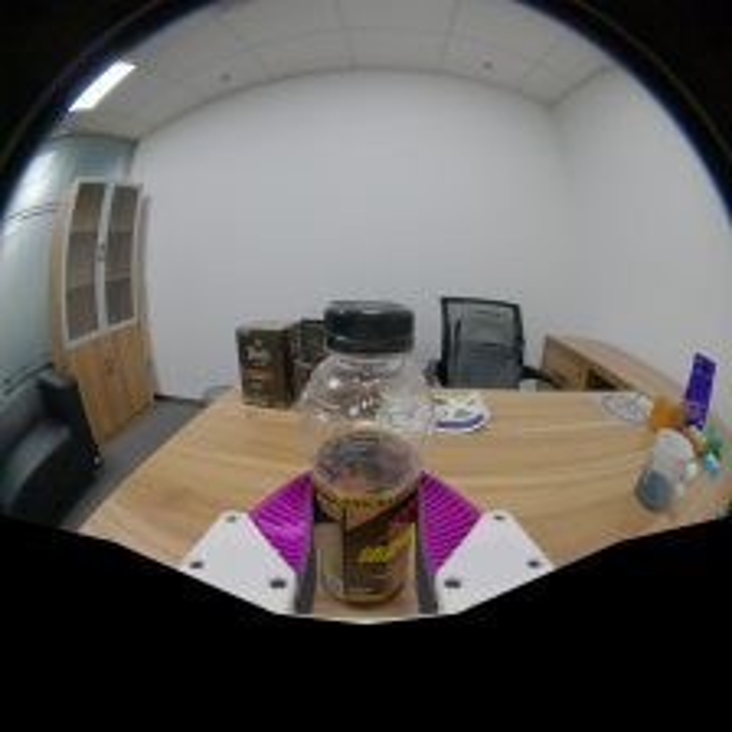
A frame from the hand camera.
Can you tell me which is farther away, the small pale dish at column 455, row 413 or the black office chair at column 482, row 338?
the black office chair

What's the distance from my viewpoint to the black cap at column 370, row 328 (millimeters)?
101 mm

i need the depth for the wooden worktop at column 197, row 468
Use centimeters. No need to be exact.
32 cm

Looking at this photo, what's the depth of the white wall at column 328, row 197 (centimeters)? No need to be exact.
149 cm

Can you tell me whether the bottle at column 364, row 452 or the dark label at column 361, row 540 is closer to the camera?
the bottle

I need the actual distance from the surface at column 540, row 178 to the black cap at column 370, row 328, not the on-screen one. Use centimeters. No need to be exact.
205 cm

